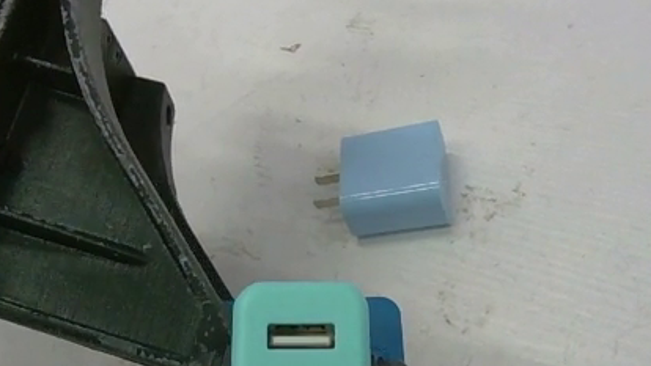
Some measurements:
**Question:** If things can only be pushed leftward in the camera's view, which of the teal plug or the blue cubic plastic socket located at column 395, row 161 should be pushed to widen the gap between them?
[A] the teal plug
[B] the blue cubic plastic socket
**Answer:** [A] the teal plug

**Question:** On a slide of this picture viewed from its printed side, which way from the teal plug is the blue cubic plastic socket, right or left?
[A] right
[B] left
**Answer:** [A] right

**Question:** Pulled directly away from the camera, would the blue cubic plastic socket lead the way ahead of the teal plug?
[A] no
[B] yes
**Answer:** [B] yes

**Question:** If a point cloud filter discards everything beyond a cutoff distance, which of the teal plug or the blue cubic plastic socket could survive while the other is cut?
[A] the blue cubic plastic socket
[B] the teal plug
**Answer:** [B] the teal plug

